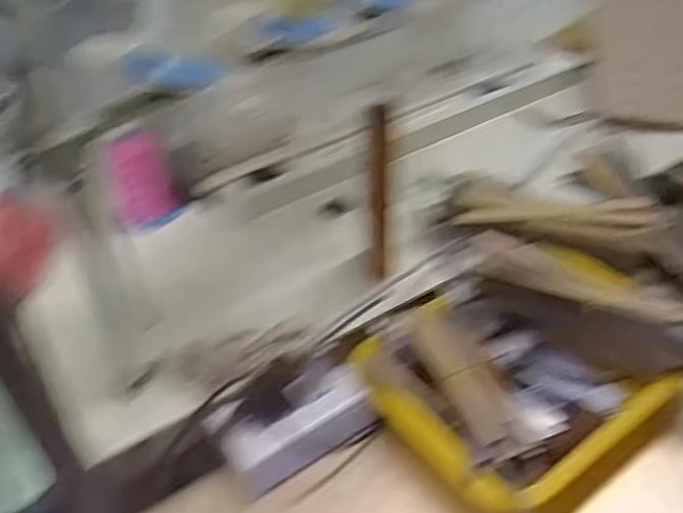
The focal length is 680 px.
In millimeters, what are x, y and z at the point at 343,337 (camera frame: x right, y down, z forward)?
(2, 70, 589)

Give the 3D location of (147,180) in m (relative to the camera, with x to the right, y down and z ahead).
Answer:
(-0.211, -0.083, 0.744)

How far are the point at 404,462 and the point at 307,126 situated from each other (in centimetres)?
46.7

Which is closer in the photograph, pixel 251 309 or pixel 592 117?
pixel 251 309

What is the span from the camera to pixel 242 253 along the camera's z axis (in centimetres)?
73.2

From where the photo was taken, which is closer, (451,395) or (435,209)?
(451,395)

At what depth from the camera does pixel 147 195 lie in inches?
29.62

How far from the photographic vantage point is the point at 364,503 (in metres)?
0.537

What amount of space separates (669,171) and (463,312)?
33.7 cm

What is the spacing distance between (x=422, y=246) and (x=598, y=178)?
221mm

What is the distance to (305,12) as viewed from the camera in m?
0.584

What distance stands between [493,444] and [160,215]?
1.492 ft

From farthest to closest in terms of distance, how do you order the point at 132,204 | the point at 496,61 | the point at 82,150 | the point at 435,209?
the point at 496,61 > the point at 132,204 > the point at 435,209 > the point at 82,150

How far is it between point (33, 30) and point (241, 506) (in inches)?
19.06

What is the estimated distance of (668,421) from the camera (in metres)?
0.548

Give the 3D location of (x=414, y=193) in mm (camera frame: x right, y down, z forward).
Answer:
(75, -65, 698)

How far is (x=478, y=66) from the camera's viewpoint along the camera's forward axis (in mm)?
952

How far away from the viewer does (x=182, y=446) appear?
54.5 centimetres

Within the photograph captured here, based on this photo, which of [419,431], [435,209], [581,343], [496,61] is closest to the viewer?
[419,431]

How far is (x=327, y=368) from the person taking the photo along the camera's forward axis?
0.564 m

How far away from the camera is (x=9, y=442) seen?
1.536 feet

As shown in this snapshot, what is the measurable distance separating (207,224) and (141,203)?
0.259 ft

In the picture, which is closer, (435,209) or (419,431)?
(419,431)
